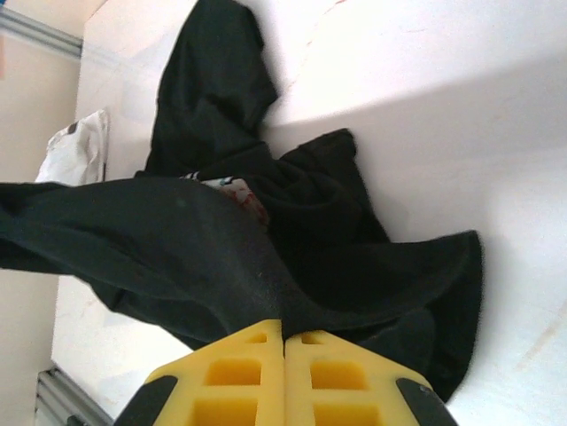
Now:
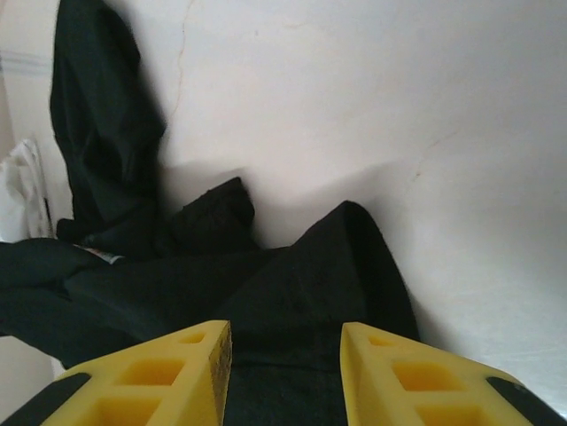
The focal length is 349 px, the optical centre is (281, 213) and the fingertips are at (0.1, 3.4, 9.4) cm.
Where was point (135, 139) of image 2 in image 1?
[263, 97]
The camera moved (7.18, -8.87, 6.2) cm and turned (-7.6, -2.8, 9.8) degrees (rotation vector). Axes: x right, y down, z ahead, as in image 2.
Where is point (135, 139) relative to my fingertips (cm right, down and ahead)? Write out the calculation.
In image 1: (263, 97)
Lens distortion: small
Without the rotation = (263, 97) rotated by (7.6, 2.8, -9.8) degrees = (255, 47)
Disparity in x = 255 - 135 = 120 px
Pixels from centre = 255 - 281 = -26 px
Depth = (focal length * move right - pixels from centre * move ahead) / disparity = (349 * 7.18 - (-26) * 6.2) / 120 = (2505.82 - (-161.2)) / 120 = 2667.02 / 120 = 22.2 cm
Right of the camera = (x - centre x) * depth / focal length = (135 - 281) * 22.2 / 349 = -9.3 cm
Down from the camera = (y - centre y) * depth / focal length = (139 - 213) * 22.2 / 349 = -4.7 cm
Offset = (right, down, depth) - fingertips = (-9.3, -4.7, 22.2) - (0.1, 3.4, 9.4) = (-9.4, -8.1, 12.8) cm
Between the fingers? no
